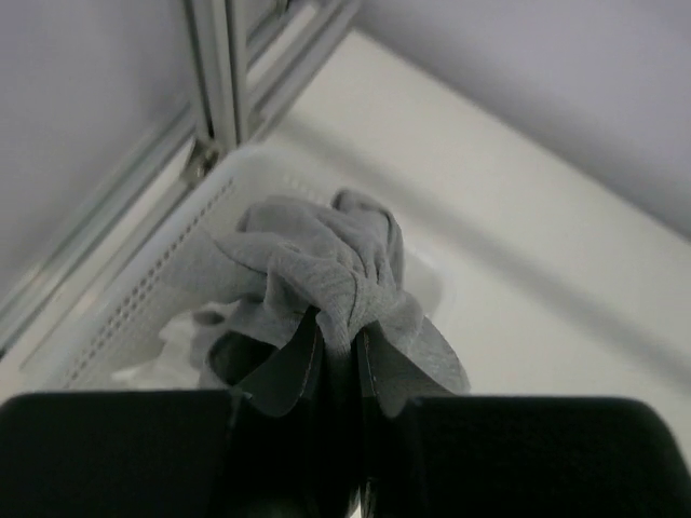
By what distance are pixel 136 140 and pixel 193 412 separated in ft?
1.816

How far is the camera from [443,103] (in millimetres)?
622

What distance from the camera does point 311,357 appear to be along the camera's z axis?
0.313 feet

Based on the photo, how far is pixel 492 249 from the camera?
570 millimetres

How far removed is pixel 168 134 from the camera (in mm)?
515

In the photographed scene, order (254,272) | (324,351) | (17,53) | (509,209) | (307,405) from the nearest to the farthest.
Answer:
(307,405), (324,351), (254,272), (17,53), (509,209)

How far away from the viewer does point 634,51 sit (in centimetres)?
49.2

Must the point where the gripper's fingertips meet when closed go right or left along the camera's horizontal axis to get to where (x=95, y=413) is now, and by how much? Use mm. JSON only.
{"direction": "left", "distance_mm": 18}

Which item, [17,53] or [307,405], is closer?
[307,405]

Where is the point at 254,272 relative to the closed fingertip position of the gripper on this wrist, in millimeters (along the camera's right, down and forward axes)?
(-34, -15, 13)

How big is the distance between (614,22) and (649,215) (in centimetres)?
31.1

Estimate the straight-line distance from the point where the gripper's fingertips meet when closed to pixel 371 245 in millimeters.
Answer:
32

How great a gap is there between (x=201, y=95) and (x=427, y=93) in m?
0.359

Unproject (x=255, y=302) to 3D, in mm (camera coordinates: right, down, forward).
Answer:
(-37, 15, 170)

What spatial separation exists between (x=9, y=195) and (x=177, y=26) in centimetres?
22.4

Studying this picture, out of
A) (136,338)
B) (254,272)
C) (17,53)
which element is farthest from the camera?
(136,338)

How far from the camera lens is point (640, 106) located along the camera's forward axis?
540 millimetres

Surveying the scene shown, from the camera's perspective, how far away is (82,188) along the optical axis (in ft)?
1.525

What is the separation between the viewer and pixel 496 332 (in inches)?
21.11

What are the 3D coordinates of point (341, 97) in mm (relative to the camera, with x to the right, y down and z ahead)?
(-9, -235, 590)

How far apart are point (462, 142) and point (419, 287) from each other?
27.5cm

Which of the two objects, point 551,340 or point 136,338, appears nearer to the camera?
point 136,338

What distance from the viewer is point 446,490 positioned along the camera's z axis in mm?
30

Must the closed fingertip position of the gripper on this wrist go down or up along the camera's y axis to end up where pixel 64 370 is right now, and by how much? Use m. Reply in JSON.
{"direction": "down", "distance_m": 0.069}

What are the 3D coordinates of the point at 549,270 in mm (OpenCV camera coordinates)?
(276, 6, 579)

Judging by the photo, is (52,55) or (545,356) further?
(545,356)

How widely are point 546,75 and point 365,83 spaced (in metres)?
0.247
